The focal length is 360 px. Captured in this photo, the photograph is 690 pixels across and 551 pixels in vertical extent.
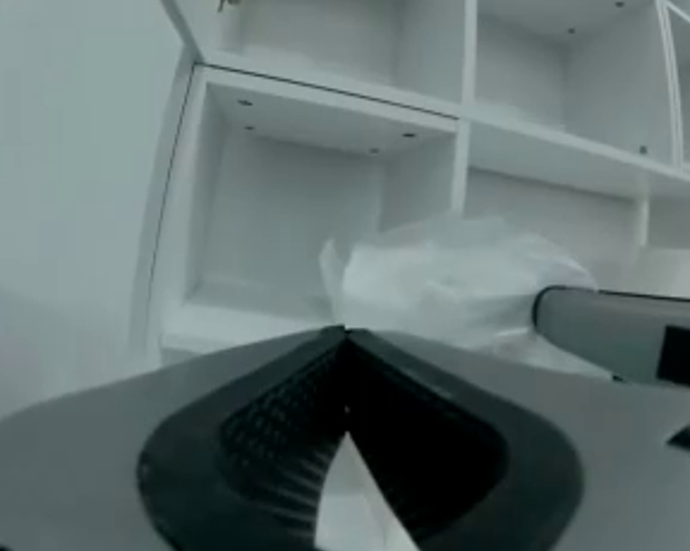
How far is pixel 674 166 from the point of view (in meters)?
0.438

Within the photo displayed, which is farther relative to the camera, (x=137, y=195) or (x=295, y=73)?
(x=137, y=195)

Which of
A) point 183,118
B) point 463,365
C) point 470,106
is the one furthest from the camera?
point 470,106

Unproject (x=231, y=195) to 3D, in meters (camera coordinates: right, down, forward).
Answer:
(-0.176, -0.117, 0.537)

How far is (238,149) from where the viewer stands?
1.714 feet

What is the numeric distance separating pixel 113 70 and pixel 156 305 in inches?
18.10

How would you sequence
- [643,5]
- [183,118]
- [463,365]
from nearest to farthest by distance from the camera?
[463,365] → [183,118] → [643,5]

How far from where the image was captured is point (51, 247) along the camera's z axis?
0.531 m

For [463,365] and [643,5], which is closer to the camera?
[463,365]

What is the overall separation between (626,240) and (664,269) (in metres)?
0.203

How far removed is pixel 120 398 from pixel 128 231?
57.1 cm

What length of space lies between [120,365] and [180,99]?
503 millimetres

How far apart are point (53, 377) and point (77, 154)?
1.316 ft

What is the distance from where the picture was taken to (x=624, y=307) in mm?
115

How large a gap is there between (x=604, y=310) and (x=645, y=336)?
0.020 meters

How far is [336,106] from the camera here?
0.312m

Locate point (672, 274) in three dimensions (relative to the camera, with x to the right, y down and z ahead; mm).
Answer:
(610, 45, 570)

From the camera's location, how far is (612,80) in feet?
1.699

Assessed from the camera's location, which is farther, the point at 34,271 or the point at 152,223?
the point at 34,271

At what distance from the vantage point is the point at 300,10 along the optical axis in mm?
493

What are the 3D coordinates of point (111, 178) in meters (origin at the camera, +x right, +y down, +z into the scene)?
(-0.388, -0.137, 0.526)

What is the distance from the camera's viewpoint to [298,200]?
563 mm

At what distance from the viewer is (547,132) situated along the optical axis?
367mm
